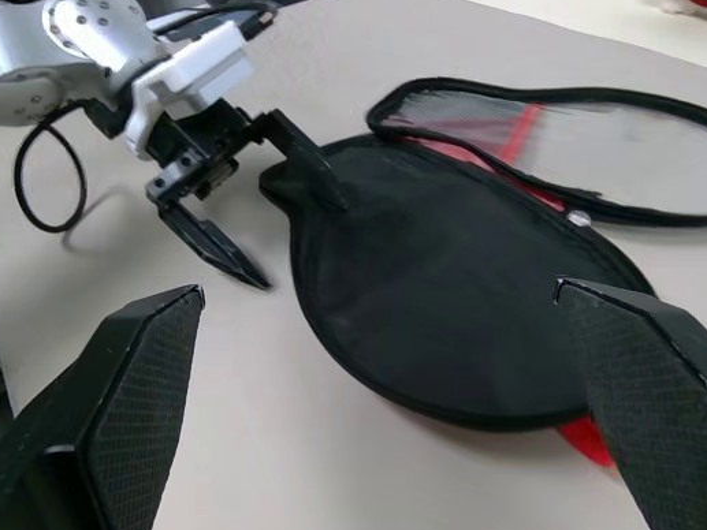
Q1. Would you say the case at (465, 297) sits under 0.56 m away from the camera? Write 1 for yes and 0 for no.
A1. 1

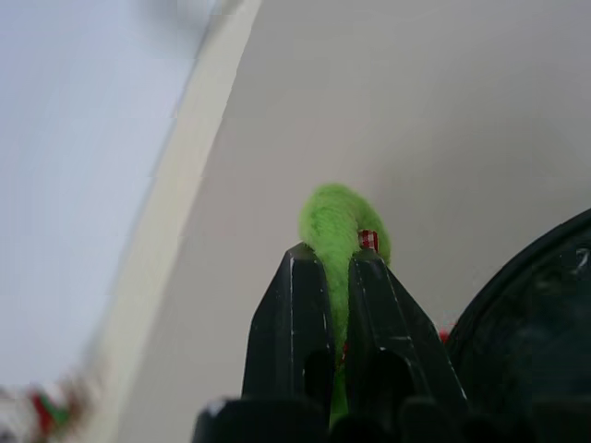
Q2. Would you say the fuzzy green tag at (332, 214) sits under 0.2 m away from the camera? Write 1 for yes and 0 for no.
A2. 1

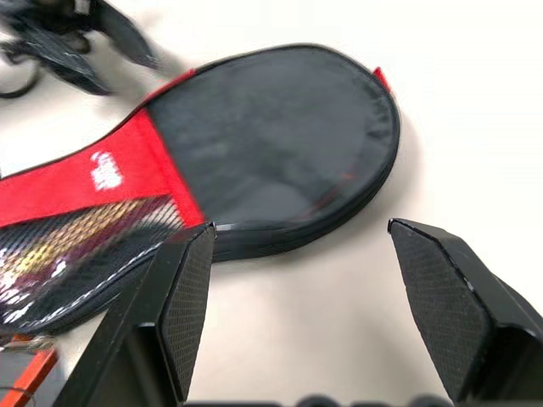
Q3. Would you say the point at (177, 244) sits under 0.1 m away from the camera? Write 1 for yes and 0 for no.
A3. 1

